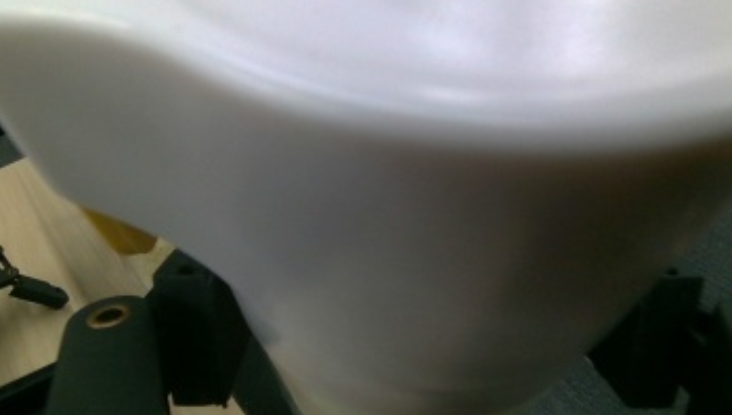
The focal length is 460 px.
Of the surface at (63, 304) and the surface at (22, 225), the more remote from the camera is the surface at (22, 225).
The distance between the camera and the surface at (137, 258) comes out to 15.8 inches.
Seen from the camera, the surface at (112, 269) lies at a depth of 15.5 inches.
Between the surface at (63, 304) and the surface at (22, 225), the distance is 4.5 inches.
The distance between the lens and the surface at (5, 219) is 16.8 inches.
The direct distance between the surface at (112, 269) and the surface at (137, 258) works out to 0.8 inches.
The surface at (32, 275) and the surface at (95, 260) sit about 2.0 inches from each other.
